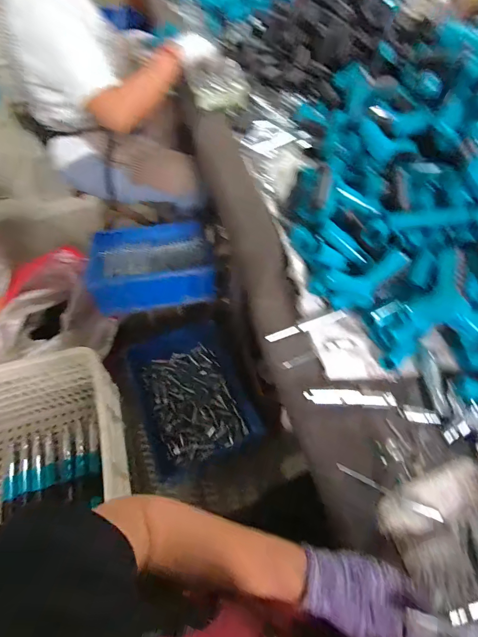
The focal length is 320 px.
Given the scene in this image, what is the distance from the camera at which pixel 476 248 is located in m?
0.495

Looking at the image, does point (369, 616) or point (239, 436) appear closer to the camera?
point (369, 616)

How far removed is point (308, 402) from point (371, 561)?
186 mm

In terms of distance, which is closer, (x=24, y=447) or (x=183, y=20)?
(x=24, y=447)

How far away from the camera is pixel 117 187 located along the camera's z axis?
3.452 ft

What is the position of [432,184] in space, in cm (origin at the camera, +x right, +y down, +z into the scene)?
(33.7, -23.3, 53.9)

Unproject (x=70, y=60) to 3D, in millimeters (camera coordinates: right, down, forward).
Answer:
(-467, -716, 859)

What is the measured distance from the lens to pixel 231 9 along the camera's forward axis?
1.237 meters

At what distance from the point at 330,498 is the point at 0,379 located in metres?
0.779

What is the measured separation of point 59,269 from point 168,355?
1.402ft

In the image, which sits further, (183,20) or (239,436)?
(183,20)

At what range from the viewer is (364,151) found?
602 millimetres

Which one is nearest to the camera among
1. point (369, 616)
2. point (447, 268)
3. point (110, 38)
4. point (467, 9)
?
point (369, 616)

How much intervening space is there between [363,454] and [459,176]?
18.45 inches

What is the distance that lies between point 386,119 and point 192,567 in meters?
0.878

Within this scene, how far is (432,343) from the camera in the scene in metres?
0.521

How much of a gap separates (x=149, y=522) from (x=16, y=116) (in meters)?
1.927

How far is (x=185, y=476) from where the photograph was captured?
91.0 cm

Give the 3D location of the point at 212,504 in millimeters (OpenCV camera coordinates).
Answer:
(-72, 505, 881)

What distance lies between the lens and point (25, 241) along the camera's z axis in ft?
4.538

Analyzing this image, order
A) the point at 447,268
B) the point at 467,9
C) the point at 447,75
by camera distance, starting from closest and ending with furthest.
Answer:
the point at 447,268, the point at 447,75, the point at 467,9

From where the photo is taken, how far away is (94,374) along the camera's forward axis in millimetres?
774

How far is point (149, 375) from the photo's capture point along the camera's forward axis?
3.336 feet
